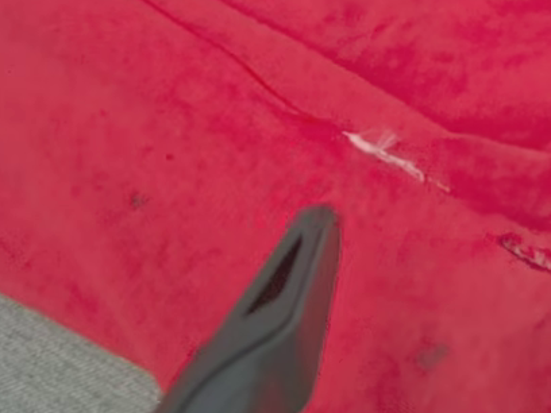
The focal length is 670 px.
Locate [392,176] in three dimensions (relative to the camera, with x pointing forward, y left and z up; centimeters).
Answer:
(15.0, -2.6, 0.7)

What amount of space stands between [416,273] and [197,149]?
6.0 cm

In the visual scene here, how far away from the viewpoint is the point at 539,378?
0.417 feet

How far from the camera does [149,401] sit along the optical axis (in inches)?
6.39

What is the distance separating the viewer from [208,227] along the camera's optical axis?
0.158 meters

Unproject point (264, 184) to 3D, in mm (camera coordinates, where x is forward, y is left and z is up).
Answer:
(158, 2, 5)

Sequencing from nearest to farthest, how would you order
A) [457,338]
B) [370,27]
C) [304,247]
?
[304,247] < [457,338] < [370,27]

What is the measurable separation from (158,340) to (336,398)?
0.042m

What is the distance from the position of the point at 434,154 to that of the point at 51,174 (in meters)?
0.091

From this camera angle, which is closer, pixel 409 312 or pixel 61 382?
pixel 409 312

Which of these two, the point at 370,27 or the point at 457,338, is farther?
the point at 370,27

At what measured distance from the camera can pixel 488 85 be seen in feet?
0.499

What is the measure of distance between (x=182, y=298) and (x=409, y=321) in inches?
1.99

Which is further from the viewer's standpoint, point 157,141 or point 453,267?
point 157,141

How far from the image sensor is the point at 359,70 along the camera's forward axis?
161 mm

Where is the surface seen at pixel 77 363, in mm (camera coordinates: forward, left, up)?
(170, 44, -36)

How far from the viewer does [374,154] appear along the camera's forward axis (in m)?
0.152

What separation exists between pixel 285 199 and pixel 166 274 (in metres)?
0.031

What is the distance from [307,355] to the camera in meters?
0.091

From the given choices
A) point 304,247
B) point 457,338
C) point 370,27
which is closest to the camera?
point 304,247

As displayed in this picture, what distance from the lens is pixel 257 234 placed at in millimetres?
155

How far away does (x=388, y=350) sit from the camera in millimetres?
141

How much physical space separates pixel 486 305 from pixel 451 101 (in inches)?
1.98
